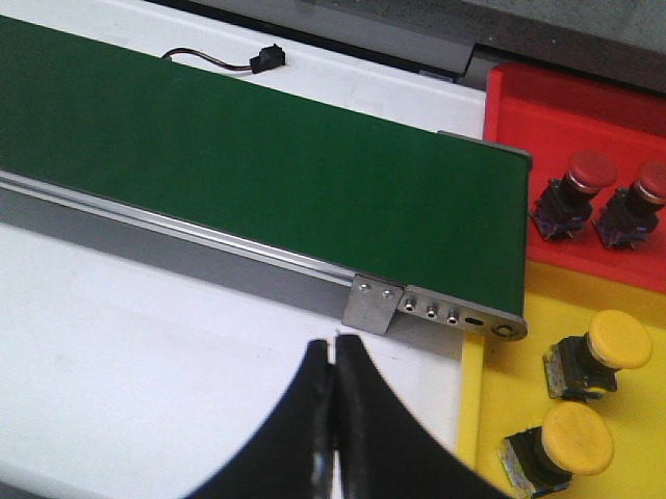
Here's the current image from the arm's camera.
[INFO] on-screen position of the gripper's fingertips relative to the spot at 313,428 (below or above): above
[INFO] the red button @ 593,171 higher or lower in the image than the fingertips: higher
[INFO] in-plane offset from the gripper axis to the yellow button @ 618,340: 0.173 meters to the right / 0.097 meters down
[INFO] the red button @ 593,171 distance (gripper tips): 0.349 meters
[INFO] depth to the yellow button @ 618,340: 0.312 meters
